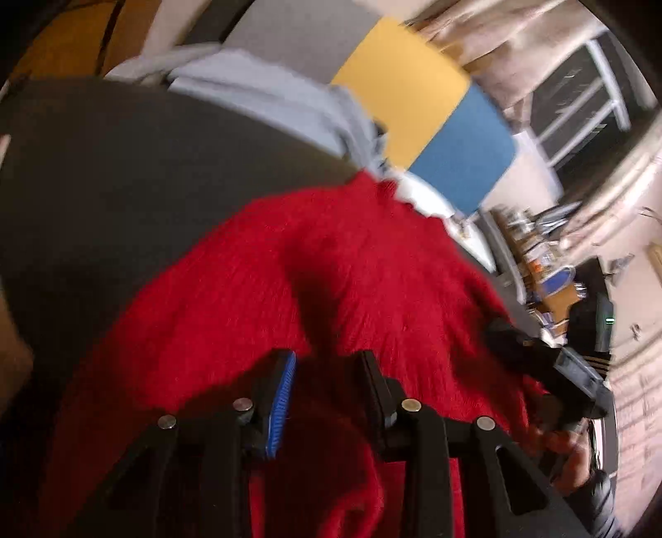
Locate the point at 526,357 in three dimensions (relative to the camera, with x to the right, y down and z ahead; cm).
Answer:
(21.1, 7.3, 19.9)

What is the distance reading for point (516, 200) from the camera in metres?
1.102

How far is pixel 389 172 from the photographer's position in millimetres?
706

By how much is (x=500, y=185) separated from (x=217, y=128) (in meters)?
1.407

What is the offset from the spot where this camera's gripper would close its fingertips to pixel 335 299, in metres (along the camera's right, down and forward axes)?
(0.006, -0.029, 0.012)

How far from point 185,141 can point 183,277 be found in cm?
15.9

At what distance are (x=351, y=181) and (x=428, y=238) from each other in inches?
4.37

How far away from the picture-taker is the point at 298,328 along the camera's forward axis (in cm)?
13.5

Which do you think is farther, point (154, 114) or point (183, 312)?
point (154, 114)

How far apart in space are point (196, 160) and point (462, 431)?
0.254 meters

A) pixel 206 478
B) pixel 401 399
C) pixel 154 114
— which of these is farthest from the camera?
pixel 154 114

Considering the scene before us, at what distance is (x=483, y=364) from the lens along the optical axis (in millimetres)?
198

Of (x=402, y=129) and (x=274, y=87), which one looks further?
(x=402, y=129)

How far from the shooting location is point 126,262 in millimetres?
113

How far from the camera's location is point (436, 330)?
0.181 m

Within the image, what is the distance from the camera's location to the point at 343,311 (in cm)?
13.9

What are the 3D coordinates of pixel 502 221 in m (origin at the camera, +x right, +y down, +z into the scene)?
(0.983, -0.371, 1.131)

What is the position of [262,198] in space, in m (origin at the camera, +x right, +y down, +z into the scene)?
(-0.053, -0.076, 0.200)

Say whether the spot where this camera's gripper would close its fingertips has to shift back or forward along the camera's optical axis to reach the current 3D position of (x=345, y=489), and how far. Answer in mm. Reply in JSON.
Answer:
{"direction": "back", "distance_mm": 41}

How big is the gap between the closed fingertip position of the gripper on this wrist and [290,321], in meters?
0.026

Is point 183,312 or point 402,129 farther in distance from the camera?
point 402,129

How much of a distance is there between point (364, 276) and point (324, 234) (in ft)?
0.138

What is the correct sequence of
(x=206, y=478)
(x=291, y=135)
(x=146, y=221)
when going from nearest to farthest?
(x=206, y=478), (x=146, y=221), (x=291, y=135)

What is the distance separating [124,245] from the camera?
116 mm

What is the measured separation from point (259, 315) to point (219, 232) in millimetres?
63

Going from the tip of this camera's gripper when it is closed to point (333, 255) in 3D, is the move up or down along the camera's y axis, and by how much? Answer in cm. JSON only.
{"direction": "up", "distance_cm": 5.6}

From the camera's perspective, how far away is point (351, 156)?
544 mm
